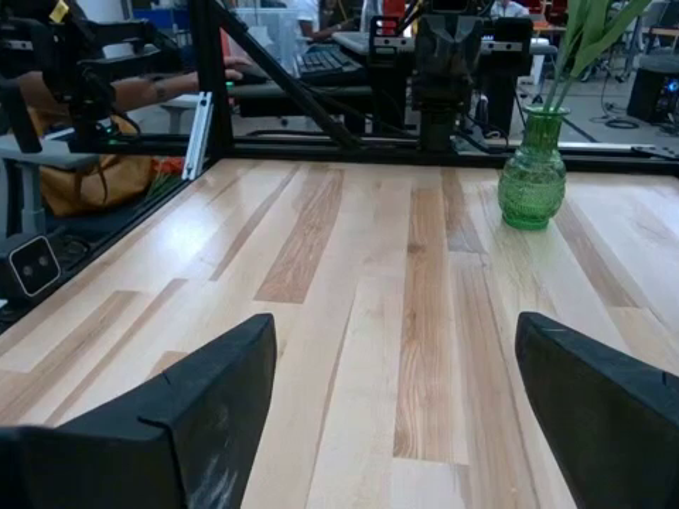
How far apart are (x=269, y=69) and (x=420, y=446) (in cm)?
63.9

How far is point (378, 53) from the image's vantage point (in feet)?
1.874

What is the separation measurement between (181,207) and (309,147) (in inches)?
10.54

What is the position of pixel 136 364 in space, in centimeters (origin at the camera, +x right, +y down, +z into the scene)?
(-15.1, 8.1, 34.3)

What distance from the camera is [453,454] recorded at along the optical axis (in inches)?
10.50

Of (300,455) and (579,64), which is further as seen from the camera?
(579,64)

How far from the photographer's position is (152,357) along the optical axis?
349 millimetres

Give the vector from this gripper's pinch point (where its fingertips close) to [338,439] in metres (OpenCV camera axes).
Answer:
(-0.014, 0.094, 0.170)

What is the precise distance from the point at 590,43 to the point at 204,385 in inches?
19.38

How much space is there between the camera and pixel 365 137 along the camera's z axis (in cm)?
82.5

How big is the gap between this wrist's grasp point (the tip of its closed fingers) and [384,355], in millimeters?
245

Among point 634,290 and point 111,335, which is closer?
point 111,335

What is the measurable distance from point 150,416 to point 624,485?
70 mm

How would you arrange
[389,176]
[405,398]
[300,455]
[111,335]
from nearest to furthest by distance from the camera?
[300,455], [405,398], [111,335], [389,176]

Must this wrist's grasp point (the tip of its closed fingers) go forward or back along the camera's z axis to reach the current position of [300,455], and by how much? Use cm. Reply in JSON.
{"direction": "forward", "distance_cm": 16.0}

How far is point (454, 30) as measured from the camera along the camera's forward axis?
50.3 centimetres

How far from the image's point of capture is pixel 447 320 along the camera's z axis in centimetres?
38.2

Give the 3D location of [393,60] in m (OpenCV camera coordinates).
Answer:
(0.070, -0.249, 0.583)

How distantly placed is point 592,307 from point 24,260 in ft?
1.622

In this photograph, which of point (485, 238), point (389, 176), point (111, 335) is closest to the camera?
point (111, 335)

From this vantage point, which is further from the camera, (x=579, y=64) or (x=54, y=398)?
(x=579, y=64)

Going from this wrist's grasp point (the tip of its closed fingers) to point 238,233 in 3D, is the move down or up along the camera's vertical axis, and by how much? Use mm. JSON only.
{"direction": "up", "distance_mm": 43}

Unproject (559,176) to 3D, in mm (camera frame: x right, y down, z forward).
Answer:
(245, -87, 500)

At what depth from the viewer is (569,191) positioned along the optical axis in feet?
2.108

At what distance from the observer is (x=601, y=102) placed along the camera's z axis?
560.4 cm

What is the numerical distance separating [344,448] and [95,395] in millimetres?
177

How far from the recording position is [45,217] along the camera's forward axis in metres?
1.277
